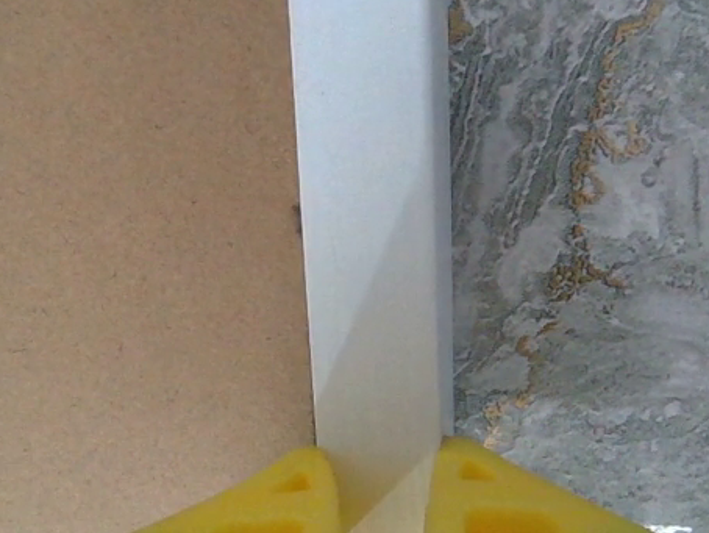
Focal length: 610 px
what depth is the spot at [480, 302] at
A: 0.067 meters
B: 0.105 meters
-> B
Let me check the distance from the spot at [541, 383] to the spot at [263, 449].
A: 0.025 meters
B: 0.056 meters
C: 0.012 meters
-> B
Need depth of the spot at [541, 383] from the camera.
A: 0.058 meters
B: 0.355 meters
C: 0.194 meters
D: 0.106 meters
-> D
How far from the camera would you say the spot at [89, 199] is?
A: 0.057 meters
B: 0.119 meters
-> B
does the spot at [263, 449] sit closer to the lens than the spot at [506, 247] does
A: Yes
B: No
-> B
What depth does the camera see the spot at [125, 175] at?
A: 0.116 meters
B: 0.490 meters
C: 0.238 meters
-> A
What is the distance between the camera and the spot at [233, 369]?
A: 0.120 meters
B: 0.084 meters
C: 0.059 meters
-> A
